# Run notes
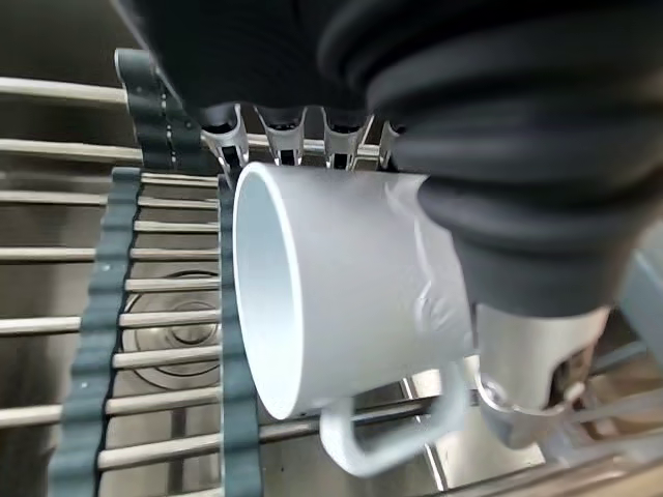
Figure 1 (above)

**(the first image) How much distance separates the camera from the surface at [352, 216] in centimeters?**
10.4 cm

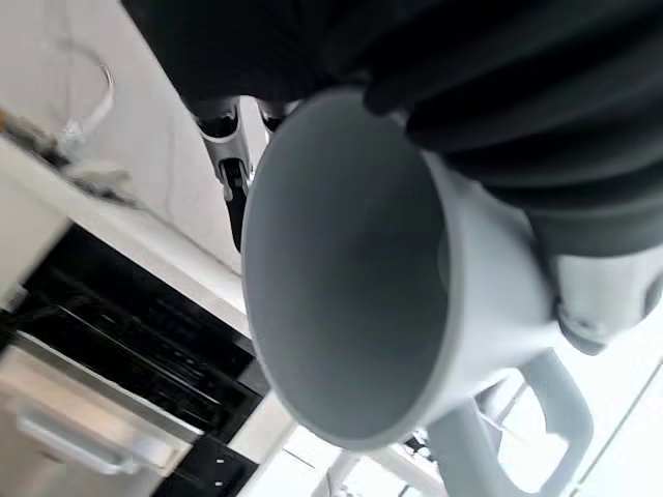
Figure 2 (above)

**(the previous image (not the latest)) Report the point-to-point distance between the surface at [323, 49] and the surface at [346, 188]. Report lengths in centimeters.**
5.4 cm

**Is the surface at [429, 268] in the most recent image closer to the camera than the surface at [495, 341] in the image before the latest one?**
no

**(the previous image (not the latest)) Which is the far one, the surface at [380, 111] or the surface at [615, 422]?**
the surface at [615, 422]

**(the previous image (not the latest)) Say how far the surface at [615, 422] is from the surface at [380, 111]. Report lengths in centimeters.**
16.4 cm

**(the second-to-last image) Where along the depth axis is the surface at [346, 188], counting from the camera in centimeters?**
11.3 cm

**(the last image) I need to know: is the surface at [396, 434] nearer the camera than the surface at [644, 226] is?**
no

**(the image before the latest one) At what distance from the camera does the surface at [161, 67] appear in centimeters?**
7.5 cm

